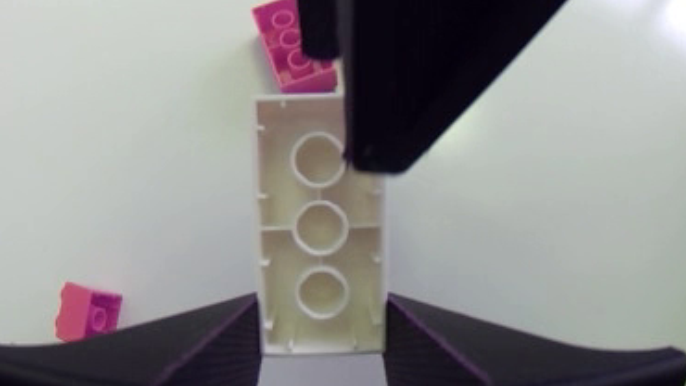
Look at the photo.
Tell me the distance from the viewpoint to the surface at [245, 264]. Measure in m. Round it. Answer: About 0.21 metres
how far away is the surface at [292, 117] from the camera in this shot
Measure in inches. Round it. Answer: About 4 inches
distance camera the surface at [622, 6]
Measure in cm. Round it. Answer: About 25 centimetres
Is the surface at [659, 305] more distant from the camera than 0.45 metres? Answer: No
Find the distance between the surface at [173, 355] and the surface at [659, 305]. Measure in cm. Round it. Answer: About 25 centimetres
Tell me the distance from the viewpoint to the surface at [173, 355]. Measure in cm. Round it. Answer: About 5 centimetres
